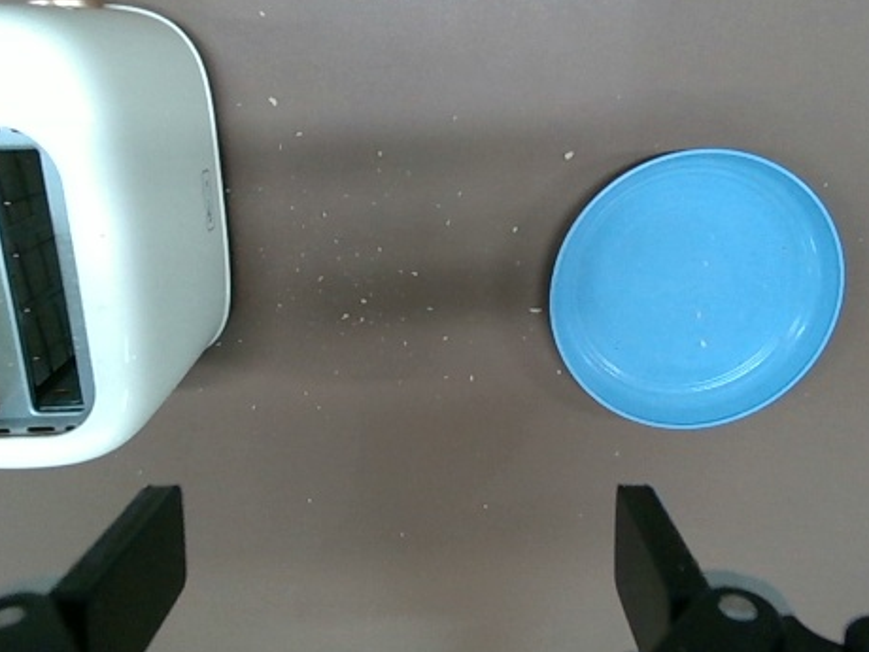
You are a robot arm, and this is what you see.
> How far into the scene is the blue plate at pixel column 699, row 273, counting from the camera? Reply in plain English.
The blue plate at pixel column 699, row 273 is at a depth of 503 mm.
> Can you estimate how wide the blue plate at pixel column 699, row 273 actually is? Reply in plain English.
For the blue plate at pixel column 699, row 273, the width is 198 mm.
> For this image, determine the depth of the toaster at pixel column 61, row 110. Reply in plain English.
The distance from the camera to the toaster at pixel column 61, row 110 is 314 mm.
